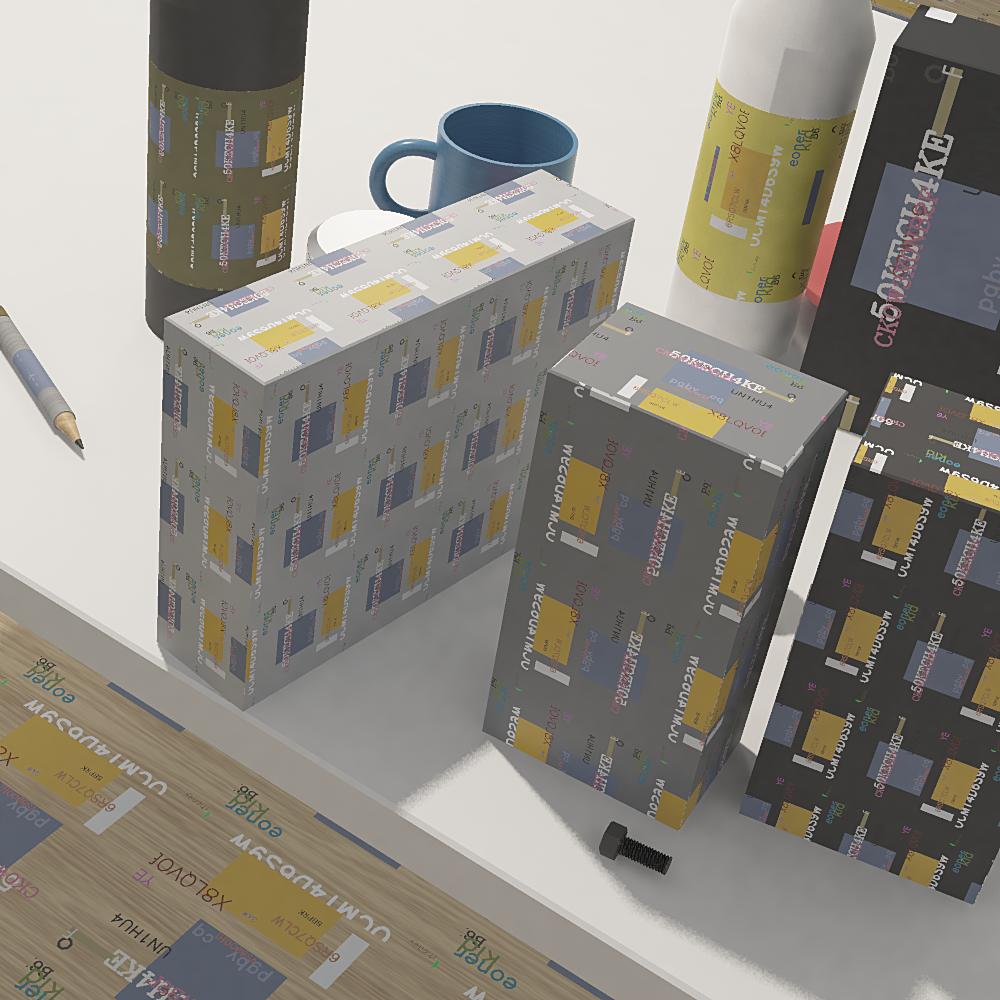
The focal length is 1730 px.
(1) Determine the distance from the box @ (x=366, y=426) to the marker @ (x=38, y=379). In inches, please. Number only.
Solution: 10.1
(2) Determine the distance from the bolt @ (x=631, y=849) to the point at (x=686, y=287). In inches, please. Number only.
Solution: 15.7
(3) Determine the distance from the point at (x=767, y=221) to the point at (x=523, y=822). In inches, please. Number only.
Solution: 15.4
(4) Determine the distance from the point at (x=466, y=728) to the point at (x=939, y=836). In inches, please. Number only.
Solution: 7.6
(5) Determine the distance from the point at (x=507, y=993) to the point at (x=483, y=326). In inches, please. Number only.
Solution: 44.5
(6) Farther one, the marker @ (x=38, y=379) or the box @ (x=366, y=426)?
Solution: marker
(7) Tell me how far into the scene the bolt @ (x=631, y=849) sits, measured from the camera. In inches, please. Number only.
Solution: 26.3
